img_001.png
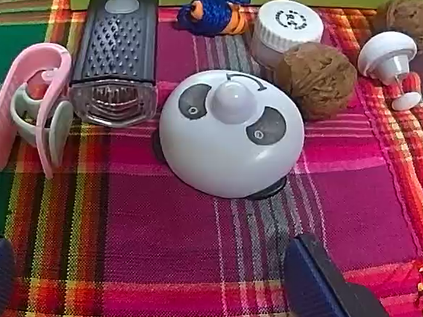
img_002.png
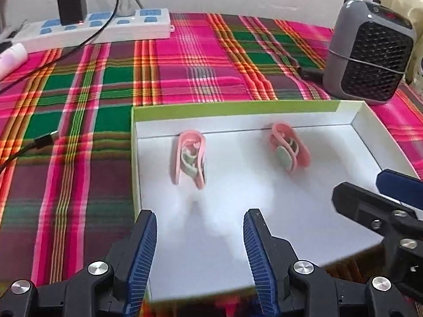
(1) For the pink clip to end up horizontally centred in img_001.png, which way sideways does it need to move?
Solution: right
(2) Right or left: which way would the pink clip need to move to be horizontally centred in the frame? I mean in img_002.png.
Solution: left
